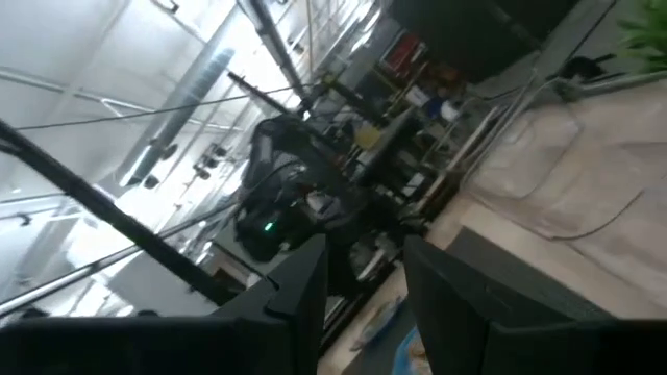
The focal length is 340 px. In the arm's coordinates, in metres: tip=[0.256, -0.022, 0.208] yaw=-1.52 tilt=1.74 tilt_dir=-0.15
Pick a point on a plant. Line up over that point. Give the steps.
Plant: pixel (644, 41)
Where the gripper would land: below the image
Error right in the image ≈ 0.258 m
Error up in the image ≈ 0.185 m
Image right, in the arm's axes = (cos(yaw), sin(yaw)) = (cos(-1.52), sin(-1.52)) = (0.051, -0.999)
Image up, in the arm's axes = (-sin(yaw), cos(yaw)) = (0.999, 0.051)
Move = error right × image right + error up × image up = 0.258 × (0.051, -0.999) + 0.185 × (0.999, 0.051) = (0.198, -0.248) m
Target = tip + move = (0.256, -0.022) + (0.198, -0.248) = (0.454, -0.270) m
Distance to move = √(0.198² + (-0.248)²) = 0.317 m
Lined up already (within 0.02 m)? 0.317 ≥ 0.02, so no
